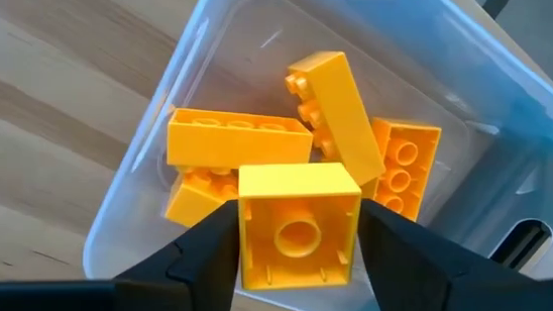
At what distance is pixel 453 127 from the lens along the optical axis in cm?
21.0

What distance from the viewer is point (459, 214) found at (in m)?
0.221

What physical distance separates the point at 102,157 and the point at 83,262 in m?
0.066

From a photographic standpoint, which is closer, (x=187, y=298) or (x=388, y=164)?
(x=187, y=298)

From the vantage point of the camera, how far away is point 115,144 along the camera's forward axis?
0.169 m

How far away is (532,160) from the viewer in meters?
0.204

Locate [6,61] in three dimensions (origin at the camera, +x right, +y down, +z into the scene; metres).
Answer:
(-0.124, -0.043, 0.146)

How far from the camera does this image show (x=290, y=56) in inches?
6.79

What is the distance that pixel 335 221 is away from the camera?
0.309 feet

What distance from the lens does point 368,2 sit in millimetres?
162

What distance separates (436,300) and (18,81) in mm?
186

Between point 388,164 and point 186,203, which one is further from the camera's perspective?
point 388,164

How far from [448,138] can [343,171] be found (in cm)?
13.9

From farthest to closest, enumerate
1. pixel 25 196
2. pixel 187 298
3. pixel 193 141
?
pixel 25 196 > pixel 193 141 > pixel 187 298

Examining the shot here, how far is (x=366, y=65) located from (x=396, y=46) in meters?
0.018

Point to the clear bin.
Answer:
(467, 66)

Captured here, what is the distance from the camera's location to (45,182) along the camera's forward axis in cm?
16.8

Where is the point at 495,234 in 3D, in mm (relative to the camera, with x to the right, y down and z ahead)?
(139, 50, 207)
